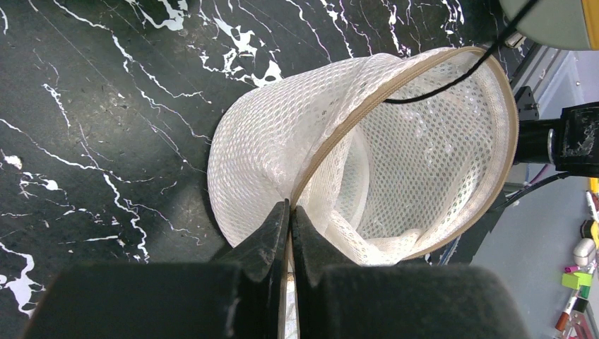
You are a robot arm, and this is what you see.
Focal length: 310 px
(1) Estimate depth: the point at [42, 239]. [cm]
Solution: 18.3 cm.
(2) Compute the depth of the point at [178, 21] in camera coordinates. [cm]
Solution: 21.5 cm.
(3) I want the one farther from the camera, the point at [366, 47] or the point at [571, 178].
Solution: The point at [571, 178].
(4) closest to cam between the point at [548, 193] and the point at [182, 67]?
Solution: The point at [182, 67].
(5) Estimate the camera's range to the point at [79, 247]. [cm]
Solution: 19.2 cm.
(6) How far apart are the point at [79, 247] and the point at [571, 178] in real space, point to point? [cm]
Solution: 81.8 cm.
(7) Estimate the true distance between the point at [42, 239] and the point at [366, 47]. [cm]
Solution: 30.6 cm.
